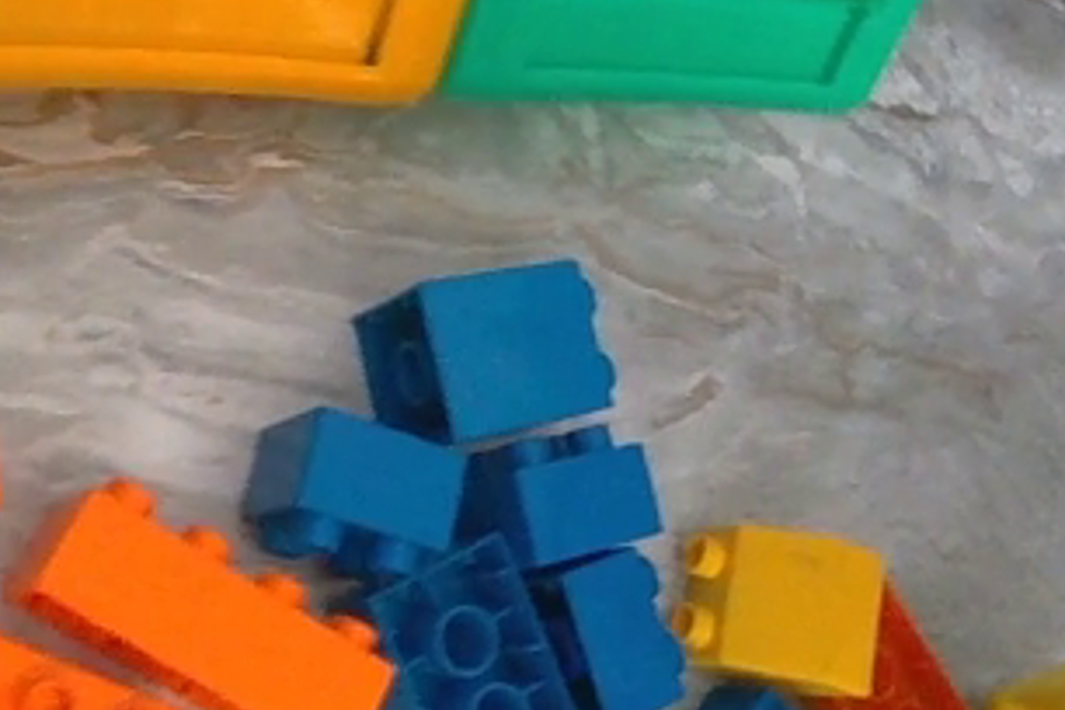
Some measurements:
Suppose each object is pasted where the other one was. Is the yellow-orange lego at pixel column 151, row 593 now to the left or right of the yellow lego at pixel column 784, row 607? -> Right
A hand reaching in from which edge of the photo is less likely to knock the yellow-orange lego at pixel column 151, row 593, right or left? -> Right
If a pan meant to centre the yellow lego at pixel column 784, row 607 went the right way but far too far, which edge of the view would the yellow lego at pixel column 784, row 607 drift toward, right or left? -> Left
